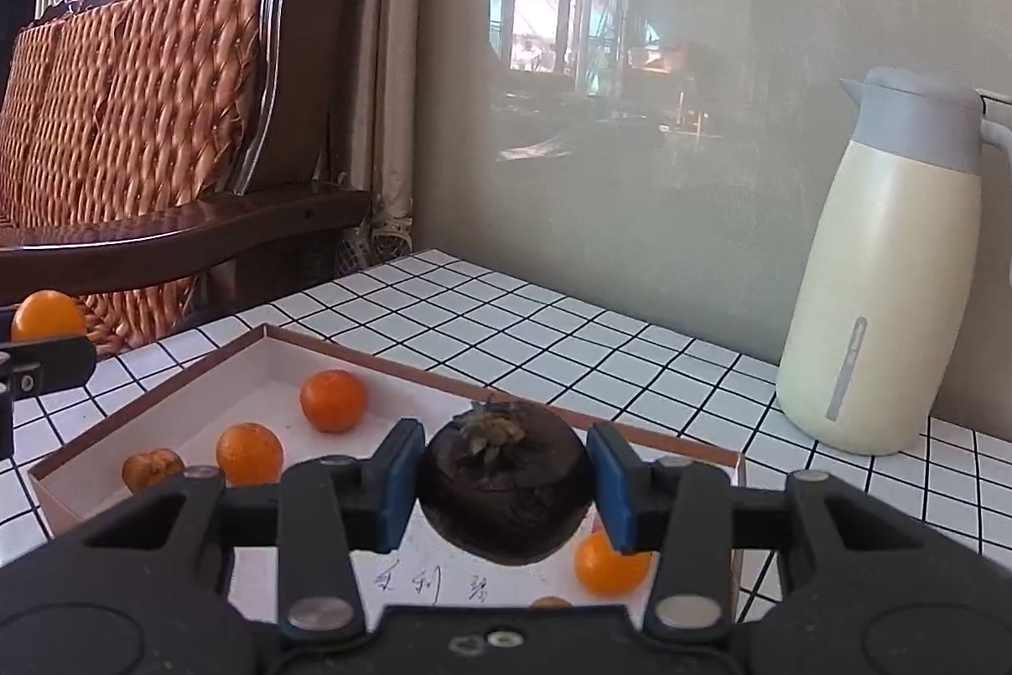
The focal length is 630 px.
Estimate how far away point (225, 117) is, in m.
0.65
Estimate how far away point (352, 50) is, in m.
0.71
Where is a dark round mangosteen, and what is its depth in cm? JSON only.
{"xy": [505, 476], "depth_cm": 11.8}
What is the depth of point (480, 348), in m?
0.53
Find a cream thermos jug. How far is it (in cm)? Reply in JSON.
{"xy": [887, 279], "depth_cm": 36.6}
